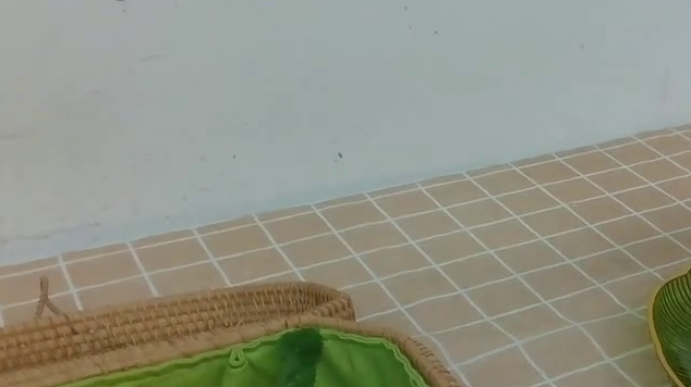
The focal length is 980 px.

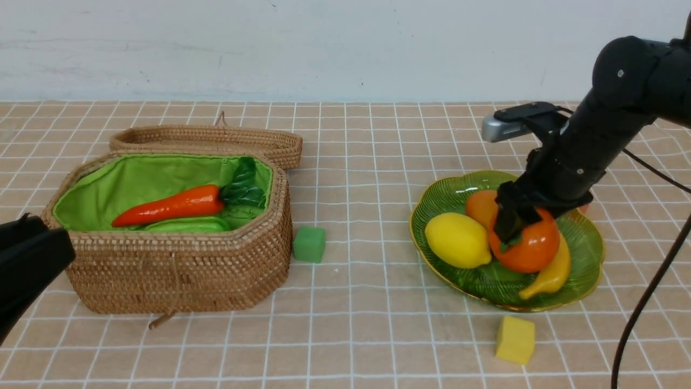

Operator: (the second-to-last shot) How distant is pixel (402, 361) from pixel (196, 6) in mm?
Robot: 399 millimeters
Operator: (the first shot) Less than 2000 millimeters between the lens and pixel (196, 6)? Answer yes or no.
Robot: Yes
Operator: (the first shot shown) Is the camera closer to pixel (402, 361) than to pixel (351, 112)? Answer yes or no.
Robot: Yes
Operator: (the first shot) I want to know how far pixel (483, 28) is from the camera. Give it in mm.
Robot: 860 millimeters
